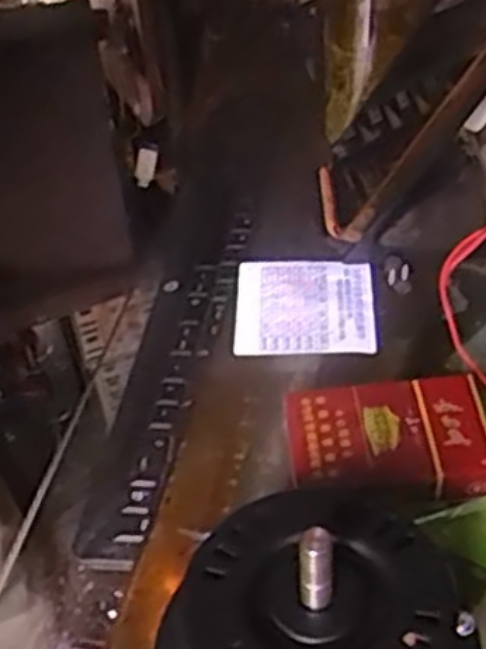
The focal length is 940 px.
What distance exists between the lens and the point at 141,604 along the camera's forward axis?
15.95 inches

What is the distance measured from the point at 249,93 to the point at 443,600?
2.055ft

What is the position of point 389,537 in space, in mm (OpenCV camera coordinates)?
(48, 70, 305)

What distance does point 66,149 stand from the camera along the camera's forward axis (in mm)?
985

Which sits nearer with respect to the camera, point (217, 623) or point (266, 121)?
point (217, 623)

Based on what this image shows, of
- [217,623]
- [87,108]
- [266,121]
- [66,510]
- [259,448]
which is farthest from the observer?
[87,108]

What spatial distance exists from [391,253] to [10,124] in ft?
1.944

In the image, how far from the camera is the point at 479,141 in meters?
0.497

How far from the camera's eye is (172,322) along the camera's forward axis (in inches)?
25.67

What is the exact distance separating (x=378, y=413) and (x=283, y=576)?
0.426 feet

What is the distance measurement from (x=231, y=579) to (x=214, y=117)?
640 millimetres

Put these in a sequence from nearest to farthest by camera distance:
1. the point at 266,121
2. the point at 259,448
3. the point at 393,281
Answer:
the point at 259,448
the point at 393,281
the point at 266,121

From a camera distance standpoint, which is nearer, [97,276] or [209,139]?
[209,139]

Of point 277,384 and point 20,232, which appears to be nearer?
point 277,384

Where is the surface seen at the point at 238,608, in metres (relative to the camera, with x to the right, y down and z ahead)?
(-0.002, 0.090, 0.293)

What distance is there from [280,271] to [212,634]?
0.266m

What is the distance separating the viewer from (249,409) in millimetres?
456

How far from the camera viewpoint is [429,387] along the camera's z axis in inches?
16.44

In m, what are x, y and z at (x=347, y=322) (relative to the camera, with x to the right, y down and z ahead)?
(0.055, -0.001, 0.487)

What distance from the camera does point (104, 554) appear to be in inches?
20.64

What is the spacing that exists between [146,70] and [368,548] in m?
0.758

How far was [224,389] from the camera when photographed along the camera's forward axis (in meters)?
0.464

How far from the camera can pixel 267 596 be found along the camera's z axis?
0.293 m
